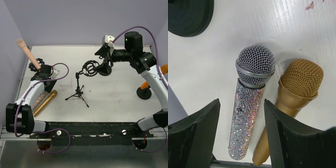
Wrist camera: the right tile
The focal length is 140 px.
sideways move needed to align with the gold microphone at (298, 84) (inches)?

Right by 2.5 in.

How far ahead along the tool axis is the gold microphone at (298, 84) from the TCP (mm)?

17 mm.

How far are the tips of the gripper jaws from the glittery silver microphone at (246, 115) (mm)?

60 mm.

